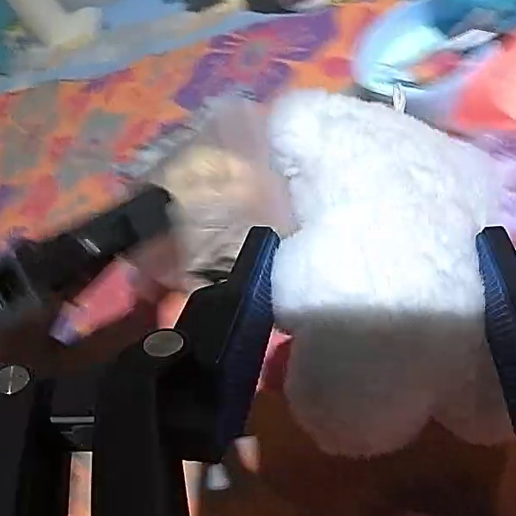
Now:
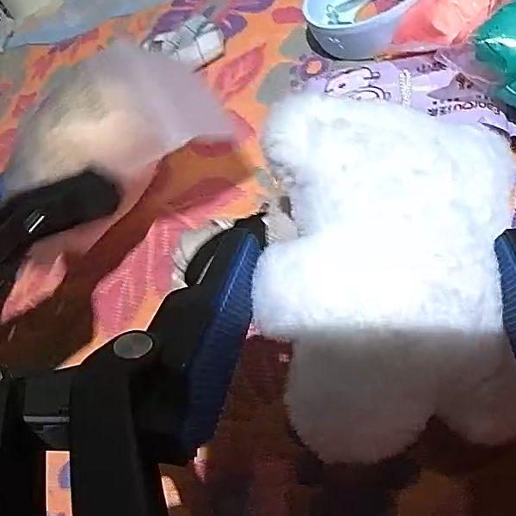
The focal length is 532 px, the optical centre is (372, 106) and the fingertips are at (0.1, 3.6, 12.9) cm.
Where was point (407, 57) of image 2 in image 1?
[473, 139]
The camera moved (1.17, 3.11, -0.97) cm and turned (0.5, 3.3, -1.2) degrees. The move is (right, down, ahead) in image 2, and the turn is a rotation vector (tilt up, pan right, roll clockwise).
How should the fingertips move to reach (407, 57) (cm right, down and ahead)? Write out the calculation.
Match in image 1: (473, 139)
Lens distortion: small
Without the rotation = (473, 139) rotated by (-0.5, -3.3, 1.2) degrees = (441, 145)
Parallax in y = 145 − 57 = 88 px
Pixels from centre = 145 − 106 = 39 px
Depth = (focal length × move down − pixels from centre × move ahead) ÷ parallax = (532 × 3.11 − 39 × (-0.97)) ÷ 88 = (1654.52 − (-37.83)) ÷ 88 = 1692.35 ÷ 88 = 19.2 cm
Right of the camera = (x − centre x) × depth ÷ focal length = (407 − 372) × 19.2 ÷ 532 = 1.3 cm
Down from the camera = (y − centre y) × depth ÷ focal length = (57 − 106) × 19.2 ÷ 532 = -1.8 cm
Offset = (right, down, depth) − fingertips = (1.3, -1.8, 19.2) − (0.1, 3.6, 12.9) = (1.2, -5.4, 6.3) cm
Between the fingers? no
